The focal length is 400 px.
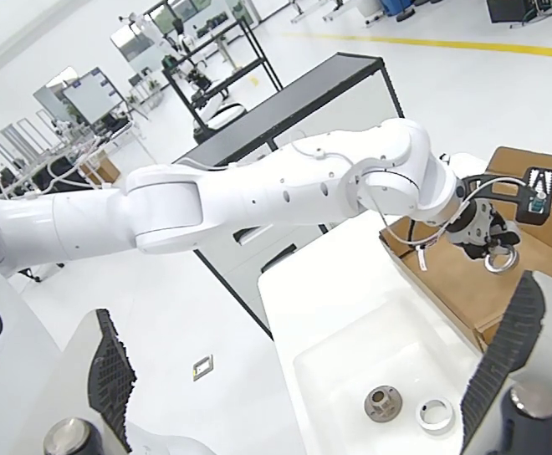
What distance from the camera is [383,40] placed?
494.3 cm

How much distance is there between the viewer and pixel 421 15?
16.485 ft

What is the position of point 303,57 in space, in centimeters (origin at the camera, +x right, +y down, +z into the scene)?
(28.2, -188.9, 478.0)

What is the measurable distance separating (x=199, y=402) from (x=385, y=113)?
150.5 cm

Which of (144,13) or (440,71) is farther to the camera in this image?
(144,13)

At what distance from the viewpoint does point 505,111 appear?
242.5cm

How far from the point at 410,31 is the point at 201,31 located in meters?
2.775

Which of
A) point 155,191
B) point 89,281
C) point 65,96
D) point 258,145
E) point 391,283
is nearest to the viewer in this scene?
point 155,191

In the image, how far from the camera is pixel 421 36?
4390 millimetres

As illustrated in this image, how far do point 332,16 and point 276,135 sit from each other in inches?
196.57

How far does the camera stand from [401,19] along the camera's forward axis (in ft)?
16.584

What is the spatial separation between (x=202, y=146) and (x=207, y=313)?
4.440ft

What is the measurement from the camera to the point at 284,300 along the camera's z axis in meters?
0.920

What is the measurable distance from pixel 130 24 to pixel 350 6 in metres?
2.873

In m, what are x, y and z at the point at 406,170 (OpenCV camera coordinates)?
(0.149, -0.068, 0.474)

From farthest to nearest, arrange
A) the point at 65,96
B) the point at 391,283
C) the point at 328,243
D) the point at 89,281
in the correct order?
the point at 65,96, the point at 89,281, the point at 328,243, the point at 391,283

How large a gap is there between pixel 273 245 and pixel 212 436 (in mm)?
926

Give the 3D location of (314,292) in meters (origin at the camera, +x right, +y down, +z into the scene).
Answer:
(0.076, 0.142, 0.871)

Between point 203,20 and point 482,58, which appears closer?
point 482,58

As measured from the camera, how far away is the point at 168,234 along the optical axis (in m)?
0.516

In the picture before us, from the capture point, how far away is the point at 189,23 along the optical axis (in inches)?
233.50

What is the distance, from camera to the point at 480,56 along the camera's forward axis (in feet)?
10.734
